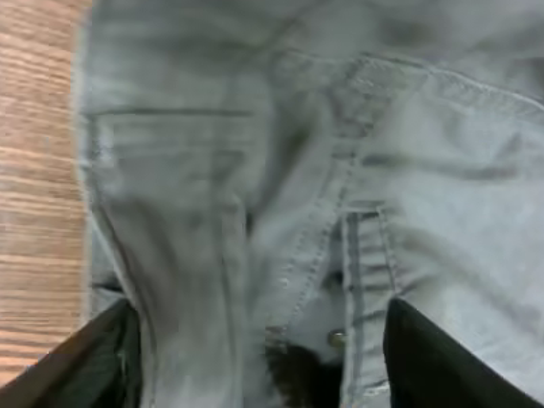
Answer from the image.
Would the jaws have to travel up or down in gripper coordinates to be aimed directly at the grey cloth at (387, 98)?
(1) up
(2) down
(1) up

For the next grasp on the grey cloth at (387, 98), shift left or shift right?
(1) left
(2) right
(2) right

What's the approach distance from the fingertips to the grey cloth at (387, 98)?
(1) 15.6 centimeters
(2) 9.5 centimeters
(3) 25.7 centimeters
(2) 9.5 centimeters

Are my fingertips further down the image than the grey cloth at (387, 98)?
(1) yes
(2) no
(1) yes

